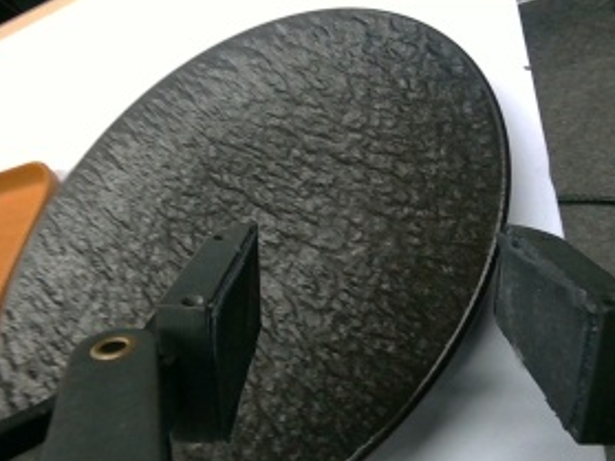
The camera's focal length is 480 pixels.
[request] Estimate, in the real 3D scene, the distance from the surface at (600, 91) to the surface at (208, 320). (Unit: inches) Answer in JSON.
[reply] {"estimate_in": 41.7}
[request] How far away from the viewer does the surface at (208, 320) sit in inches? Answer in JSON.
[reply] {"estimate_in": 2.8}
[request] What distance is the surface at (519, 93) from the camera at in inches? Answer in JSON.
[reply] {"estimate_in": 6.7}
